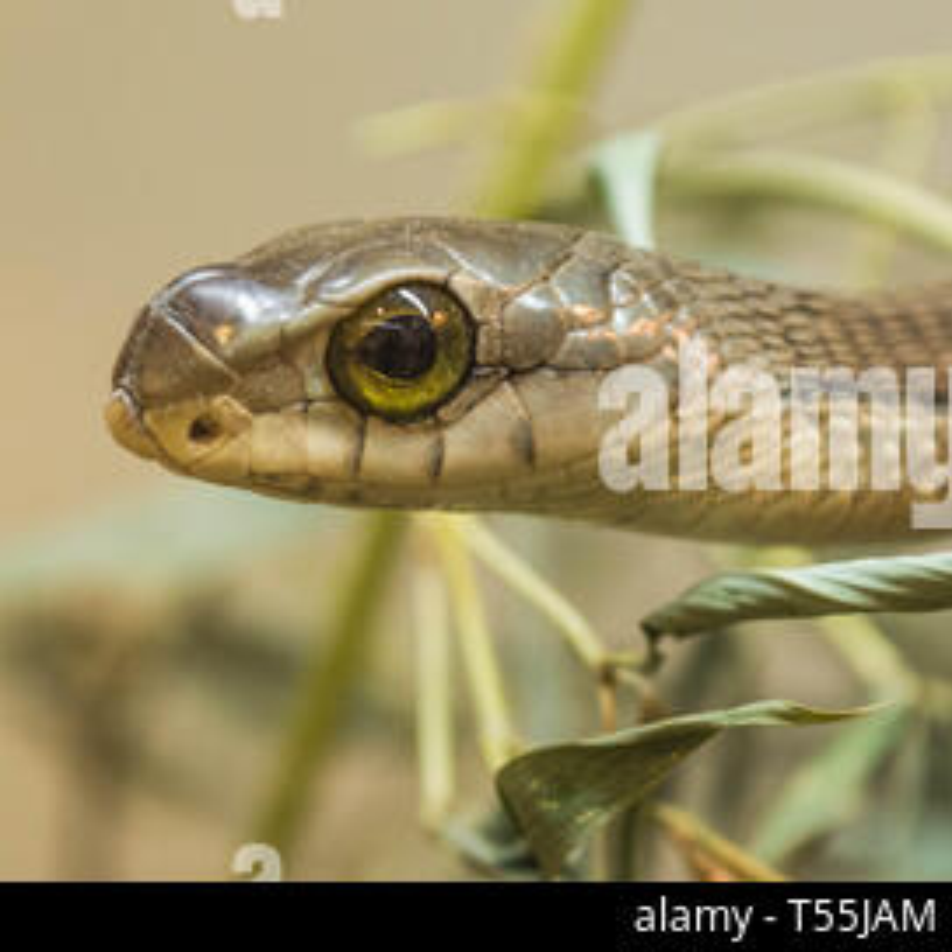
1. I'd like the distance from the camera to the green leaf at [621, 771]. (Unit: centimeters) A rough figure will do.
~15 cm
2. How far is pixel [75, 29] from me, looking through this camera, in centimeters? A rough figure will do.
~18 cm
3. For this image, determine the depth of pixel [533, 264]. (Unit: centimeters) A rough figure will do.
~16 cm
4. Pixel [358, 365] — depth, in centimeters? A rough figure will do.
~16 cm
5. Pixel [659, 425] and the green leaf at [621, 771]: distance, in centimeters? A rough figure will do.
~3 cm
